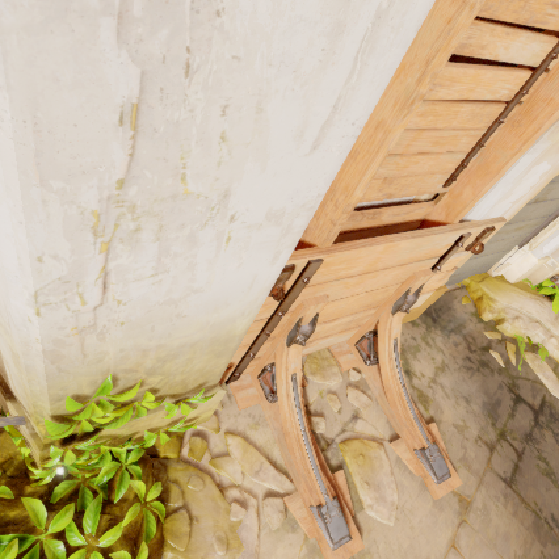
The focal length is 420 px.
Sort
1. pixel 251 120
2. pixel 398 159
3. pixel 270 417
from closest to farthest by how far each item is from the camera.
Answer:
pixel 251 120 < pixel 398 159 < pixel 270 417

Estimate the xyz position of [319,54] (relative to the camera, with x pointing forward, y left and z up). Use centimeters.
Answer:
(96, -10, 54)

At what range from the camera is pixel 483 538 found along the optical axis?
348cm

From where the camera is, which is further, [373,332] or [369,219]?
[373,332]

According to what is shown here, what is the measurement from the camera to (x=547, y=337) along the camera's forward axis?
4915 millimetres

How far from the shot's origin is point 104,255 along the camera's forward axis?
1221 millimetres

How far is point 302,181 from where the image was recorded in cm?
135

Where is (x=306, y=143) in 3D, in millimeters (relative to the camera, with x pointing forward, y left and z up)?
(1206, -78, 406)

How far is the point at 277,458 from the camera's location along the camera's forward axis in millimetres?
3267

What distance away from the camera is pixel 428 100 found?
6.63ft

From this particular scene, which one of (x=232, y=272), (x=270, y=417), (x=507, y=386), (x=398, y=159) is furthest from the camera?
(x=507, y=386)

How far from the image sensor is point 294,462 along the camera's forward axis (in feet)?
10.5

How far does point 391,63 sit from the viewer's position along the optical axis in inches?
42.9

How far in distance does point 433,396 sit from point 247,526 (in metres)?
2.06

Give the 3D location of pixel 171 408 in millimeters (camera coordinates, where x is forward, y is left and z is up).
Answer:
(2496, 632, -729)

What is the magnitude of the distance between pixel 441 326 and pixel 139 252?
13.3ft

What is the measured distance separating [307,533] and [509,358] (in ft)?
9.63

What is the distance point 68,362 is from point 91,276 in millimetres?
571

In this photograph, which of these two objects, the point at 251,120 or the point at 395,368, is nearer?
the point at 251,120

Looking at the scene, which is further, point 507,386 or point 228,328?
point 507,386

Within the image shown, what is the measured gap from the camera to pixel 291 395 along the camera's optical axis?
3170 millimetres

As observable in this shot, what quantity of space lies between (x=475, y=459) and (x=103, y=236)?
381 centimetres

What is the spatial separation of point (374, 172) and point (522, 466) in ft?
11.0
